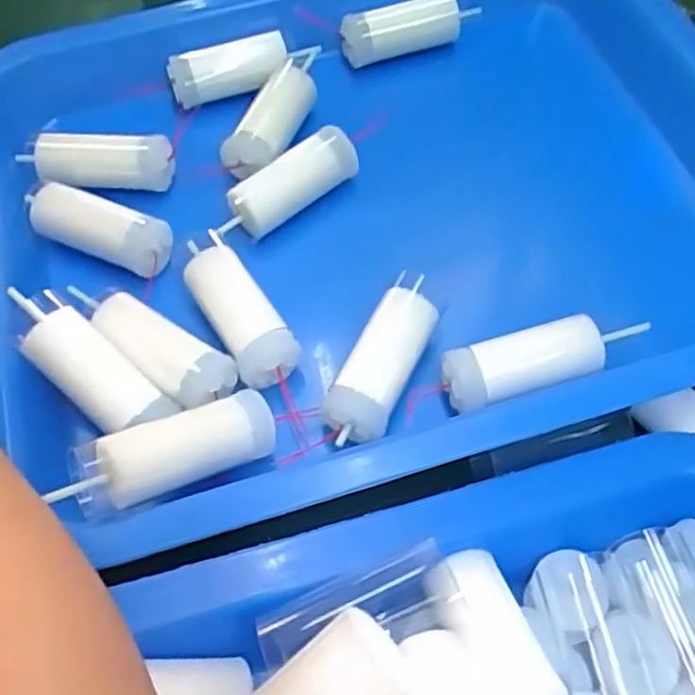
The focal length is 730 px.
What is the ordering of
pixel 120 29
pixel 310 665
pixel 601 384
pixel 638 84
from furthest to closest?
pixel 638 84, pixel 120 29, pixel 601 384, pixel 310 665

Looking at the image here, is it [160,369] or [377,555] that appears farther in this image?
[160,369]

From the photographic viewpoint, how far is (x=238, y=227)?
26.5 centimetres

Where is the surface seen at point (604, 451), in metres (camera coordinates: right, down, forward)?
(0.074, 0.030, 0.208)

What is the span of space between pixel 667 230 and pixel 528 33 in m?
0.11

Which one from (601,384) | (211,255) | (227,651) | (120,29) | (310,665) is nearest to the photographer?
(310,665)

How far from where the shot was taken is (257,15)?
1.010 feet

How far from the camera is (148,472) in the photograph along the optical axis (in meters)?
0.20

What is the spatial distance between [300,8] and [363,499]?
22.0 centimetres

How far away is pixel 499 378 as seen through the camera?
0.22m

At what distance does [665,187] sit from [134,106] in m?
0.25

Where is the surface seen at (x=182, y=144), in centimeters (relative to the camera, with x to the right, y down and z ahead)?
(-6.4, -7.9, 28.4)

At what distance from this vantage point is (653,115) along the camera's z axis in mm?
343

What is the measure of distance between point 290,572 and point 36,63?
0.770 feet

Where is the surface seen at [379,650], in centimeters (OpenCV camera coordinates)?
(0.7, 6.5, 15.6)

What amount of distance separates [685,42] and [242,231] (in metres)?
0.22

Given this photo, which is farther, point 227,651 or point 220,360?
point 220,360

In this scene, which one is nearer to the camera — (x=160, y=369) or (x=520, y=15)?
(x=160, y=369)

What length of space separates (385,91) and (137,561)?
23.2 centimetres

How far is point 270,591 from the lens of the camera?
18.2cm

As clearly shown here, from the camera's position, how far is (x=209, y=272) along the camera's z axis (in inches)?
9.76

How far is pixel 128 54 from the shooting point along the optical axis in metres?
0.30

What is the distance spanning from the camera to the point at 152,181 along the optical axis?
28.0cm
